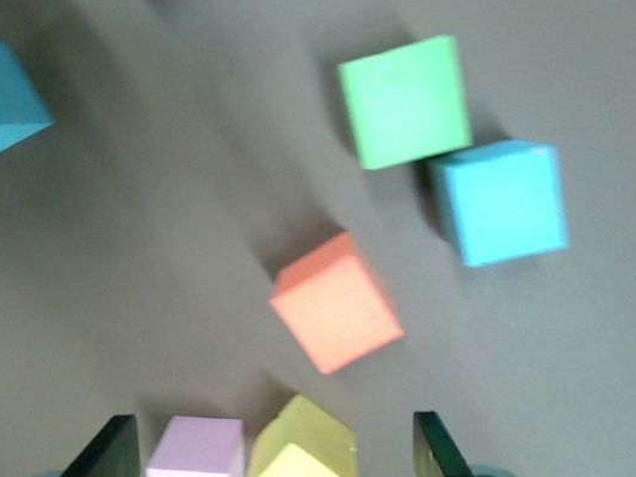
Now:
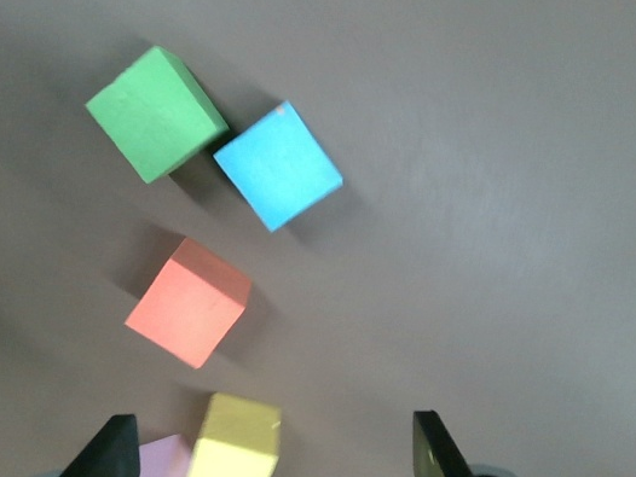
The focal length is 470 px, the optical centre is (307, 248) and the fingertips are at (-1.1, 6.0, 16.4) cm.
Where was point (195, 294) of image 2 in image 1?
[358, 301]
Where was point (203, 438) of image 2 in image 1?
[292, 443]
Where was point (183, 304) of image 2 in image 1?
[340, 305]
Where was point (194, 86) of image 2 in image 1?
[461, 91]
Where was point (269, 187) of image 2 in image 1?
[488, 224]
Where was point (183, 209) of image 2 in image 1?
[358, 205]
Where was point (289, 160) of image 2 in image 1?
[524, 205]
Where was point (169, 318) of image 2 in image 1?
[320, 313]
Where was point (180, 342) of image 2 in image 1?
[320, 341]
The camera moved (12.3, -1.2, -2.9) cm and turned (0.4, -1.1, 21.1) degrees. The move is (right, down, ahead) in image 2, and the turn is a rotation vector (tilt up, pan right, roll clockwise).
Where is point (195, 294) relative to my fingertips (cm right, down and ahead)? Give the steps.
In image 1: (358, 301)
Lens distortion: small
With the camera's turn undone = (358, 301) rotated by (-0.4, 1.1, -21.1) degrees = (383, 281)
Shift in x = 383 − 195 = 188 px
Pixels from centre = 383 − 307 = 76 px
Depth = (focal length × move right − pixels from centre × move ahead) ÷ shift = (470 × 12.3 − 76 × (-2.9)) ÷ 188 = (5781 − (-220.4)) ÷ 188 = 6001.4 ÷ 188 = 31.9 cm
Right of the camera = (x − centre x) × depth ÷ focal length = (195 − 307) × 31.9 ÷ 470 = -7.6 cm
Down from the camera = (y − centre y) × depth ÷ focal length = (294 − 248) × 31.9 ÷ 470 = 3.1 cm
From the fingertips = (right, down, depth) − fingertips = (-7.6, 3.1, 31.9) − (-1.1, 6.0, 16.4) = (-6.5, -2.9, 15.5) cm
Between the fingers? no
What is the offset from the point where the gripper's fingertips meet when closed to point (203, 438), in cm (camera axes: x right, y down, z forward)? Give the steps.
In image 1: (292, 443)
Lens distortion: small
With the camera's turn undone = (292, 443) rotated by (-0.4, 1.1, -21.1) degrees = (373, 438)
Shift in x = 373 − 203 = 170 px
Pixels from centre = 373 − 307 = 66 px
Depth = (focal length × move right − pixels from centre × move ahead) ÷ shift = (470 × 12.3 − 66 × (-2.9)) ÷ 170 = (5781 − (-191.4)) ÷ 170 = 5972.4 ÷ 170 = 35.1 cm
Right of the camera ≈ -7.8 cm
Down from the camera ≈ 14.4 cm
From the fingertips = (right, down, depth) − fingertips = (-7.8, 14.4, 35.1) − (-1.1, 6.0, 16.4) = (-6.7, 8.4, 18.7) cm
Between the fingers? no
